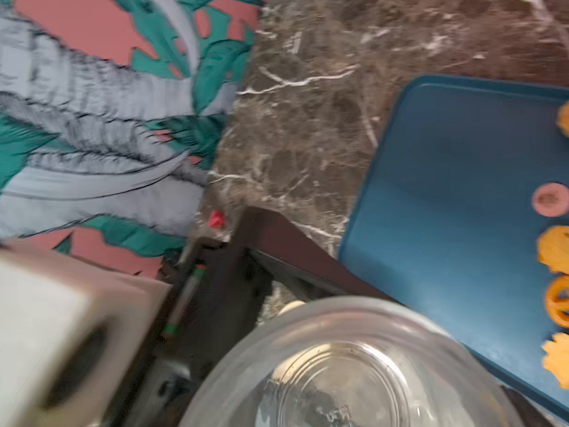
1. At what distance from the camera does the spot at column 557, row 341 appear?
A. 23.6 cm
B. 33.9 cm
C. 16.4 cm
A
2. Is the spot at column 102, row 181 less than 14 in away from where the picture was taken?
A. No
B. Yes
A
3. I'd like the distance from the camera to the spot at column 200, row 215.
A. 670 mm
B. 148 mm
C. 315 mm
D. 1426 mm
A
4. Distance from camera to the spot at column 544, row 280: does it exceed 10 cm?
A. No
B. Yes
B
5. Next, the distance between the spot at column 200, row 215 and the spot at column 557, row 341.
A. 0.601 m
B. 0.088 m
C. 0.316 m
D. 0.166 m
A
